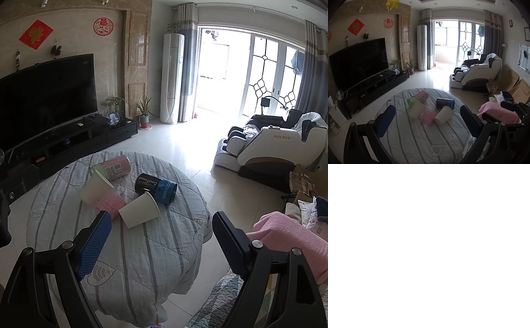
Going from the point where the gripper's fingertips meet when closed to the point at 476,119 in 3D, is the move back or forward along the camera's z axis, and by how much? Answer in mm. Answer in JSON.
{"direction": "back", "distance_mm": 63}

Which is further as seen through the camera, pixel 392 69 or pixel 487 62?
pixel 392 69

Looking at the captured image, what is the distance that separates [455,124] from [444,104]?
0.14m

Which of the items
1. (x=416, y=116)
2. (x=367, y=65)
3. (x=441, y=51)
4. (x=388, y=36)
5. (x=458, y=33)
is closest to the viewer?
(x=416, y=116)

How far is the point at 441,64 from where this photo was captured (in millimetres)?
3621

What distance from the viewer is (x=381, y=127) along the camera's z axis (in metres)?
0.07

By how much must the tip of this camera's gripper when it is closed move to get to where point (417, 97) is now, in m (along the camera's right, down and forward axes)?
(-0.057, 0.053, 0.332)

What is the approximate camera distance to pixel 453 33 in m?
2.80

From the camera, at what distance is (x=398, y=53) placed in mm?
2183

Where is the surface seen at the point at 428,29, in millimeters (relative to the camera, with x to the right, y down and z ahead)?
(39, -1970, 2379)

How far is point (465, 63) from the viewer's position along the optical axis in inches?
78.57

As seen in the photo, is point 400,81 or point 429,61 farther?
point 429,61

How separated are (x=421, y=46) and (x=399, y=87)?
1.62m

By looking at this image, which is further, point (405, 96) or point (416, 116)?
point (405, 96)

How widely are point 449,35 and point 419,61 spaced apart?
75.01 inches

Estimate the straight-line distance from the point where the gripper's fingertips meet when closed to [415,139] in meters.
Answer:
0.28

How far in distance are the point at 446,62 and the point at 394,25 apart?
2870 millimetres

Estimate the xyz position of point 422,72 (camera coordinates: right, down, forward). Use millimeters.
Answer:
(-163, -372, 2798)

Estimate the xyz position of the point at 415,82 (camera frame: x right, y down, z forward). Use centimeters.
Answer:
(-33.2, -2.0, 219.7)

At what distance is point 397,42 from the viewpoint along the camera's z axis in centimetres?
202.7

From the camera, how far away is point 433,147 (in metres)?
0.25

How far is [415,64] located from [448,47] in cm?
176.9

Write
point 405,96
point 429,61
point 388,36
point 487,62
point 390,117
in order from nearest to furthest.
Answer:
point 390,117 < point 405,96 < point 487,62 < point 388,36 < point 429,61

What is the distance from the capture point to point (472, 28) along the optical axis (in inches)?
72.42

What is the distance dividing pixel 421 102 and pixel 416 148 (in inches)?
11.13

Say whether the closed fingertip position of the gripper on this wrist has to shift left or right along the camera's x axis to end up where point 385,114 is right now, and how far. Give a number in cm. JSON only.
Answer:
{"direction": "left", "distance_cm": 5.0}

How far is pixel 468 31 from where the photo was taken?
6.481ft
